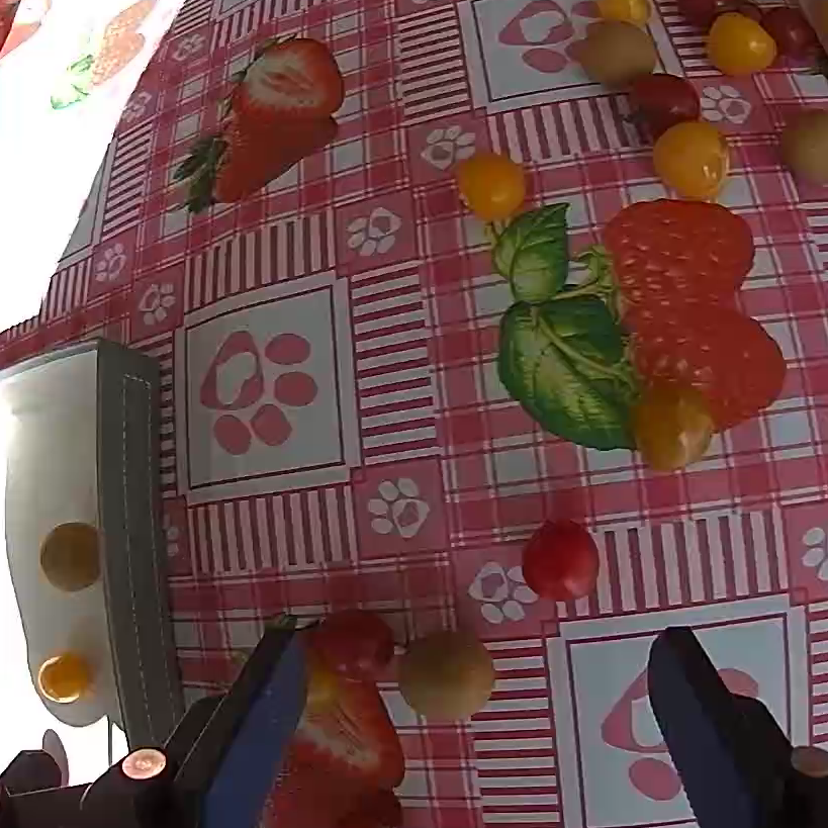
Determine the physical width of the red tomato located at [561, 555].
Approx. 2.0 centimeters.

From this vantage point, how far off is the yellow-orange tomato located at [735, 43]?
Approx. 15.6 centimeters.

